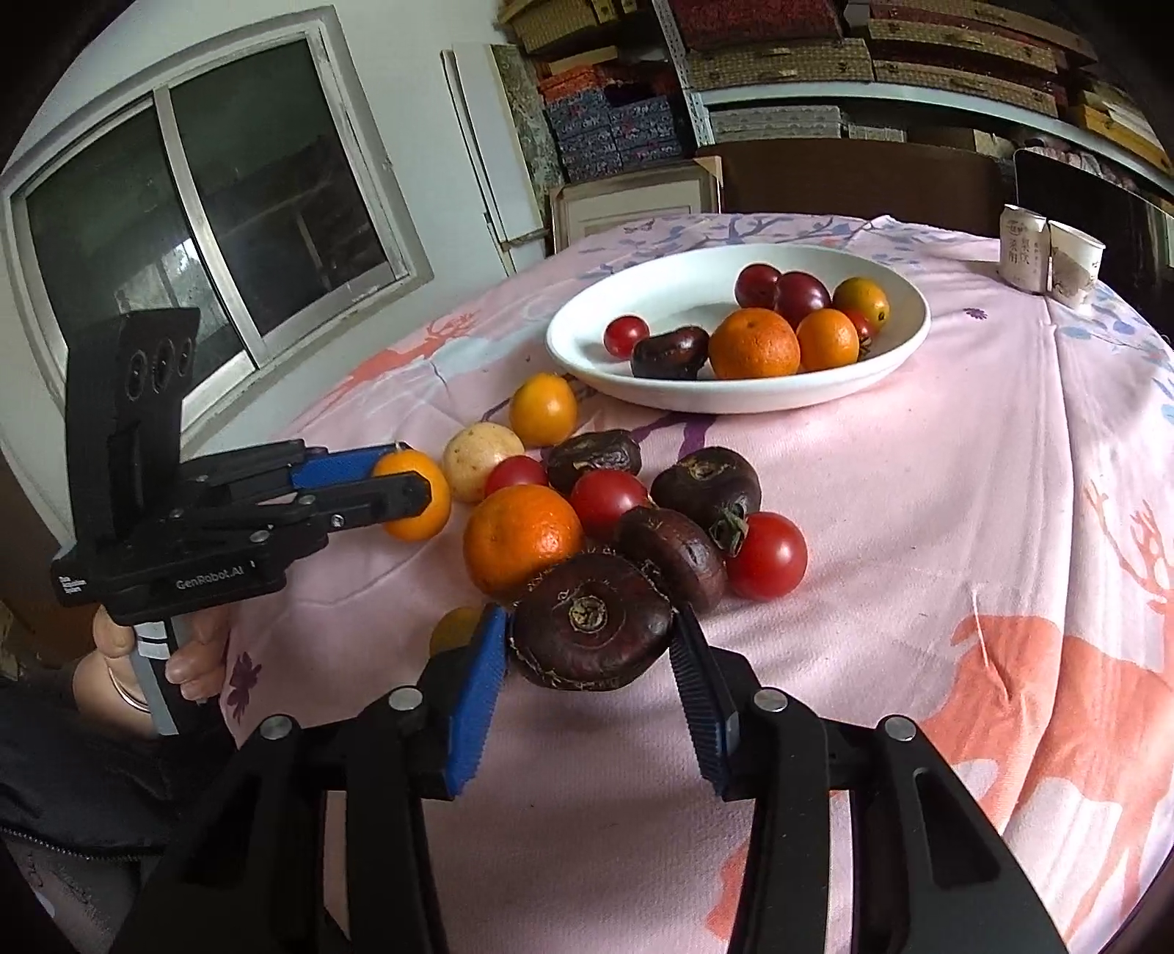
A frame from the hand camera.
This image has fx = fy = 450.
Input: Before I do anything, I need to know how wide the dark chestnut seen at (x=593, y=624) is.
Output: 4 cm
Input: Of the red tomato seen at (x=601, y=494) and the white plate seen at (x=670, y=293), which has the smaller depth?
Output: The red tomato
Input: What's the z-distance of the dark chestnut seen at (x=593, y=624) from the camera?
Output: 11 cm
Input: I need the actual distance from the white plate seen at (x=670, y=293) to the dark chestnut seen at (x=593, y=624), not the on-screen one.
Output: 32 cm
